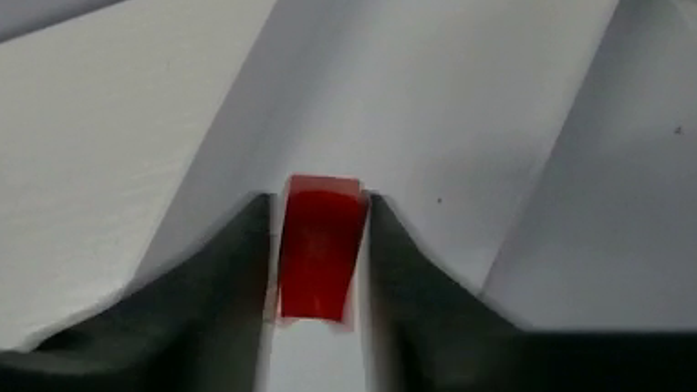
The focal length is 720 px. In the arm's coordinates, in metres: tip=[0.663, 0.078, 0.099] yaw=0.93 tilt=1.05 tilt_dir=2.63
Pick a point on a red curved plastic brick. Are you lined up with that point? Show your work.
Red curved plastic brick: pixel (325, 210)
Where the gripper would land if it went straight down: (316, 213)
Gap right in the picture ~ 0.003 m
Gap up in the picture ~ 0.001 m
Picture right, in the arm's axes = (cos(yaw), sin(yaw)) = (cos(0.93), sin(0.93)) = (0.598, 0.802)
Picture up, in the arm's axes = (-sin(yaw), cos(yaw)) = (-0.802, 0.598)
Move = gap right * picture right + gap up * picture up = 0.003 * (0.598, 0.802) + 0.001 * (-0.802, 0.598) = (0.001, 0.003) m
Goal = tip + move = (0.663, 0.078) + (0.001, 0.003) = (0.664, 0.081) m
Distance to move = sqrt(0.001**2 + 0.003**2) = 0.003 m
Lined up (within 0.02 m)? 0.003 < 0.02, so yes
